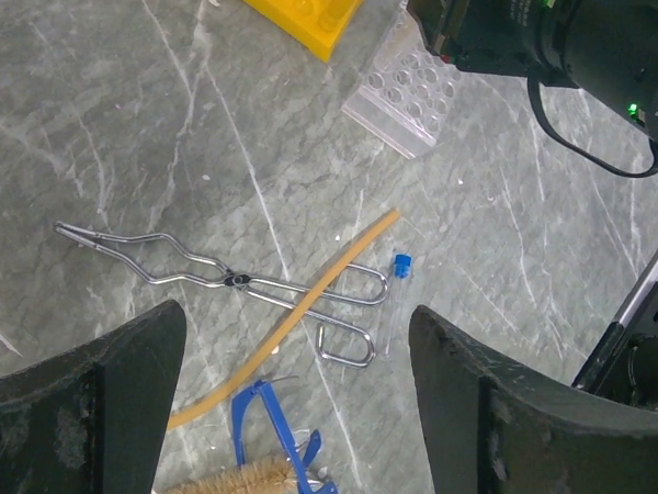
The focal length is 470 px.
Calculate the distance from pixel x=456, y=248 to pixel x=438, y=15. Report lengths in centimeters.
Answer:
Approx. 19.6 cm.
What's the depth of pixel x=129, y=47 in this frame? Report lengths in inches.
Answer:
Approx. 13.0 in.
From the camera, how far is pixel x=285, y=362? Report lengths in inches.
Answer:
Approx. 13.3 in.
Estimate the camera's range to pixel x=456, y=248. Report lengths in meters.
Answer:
Approx. 0.413 m.
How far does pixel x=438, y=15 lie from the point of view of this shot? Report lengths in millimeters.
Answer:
Approx. 280 mm.
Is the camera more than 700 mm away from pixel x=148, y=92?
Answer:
Nope.
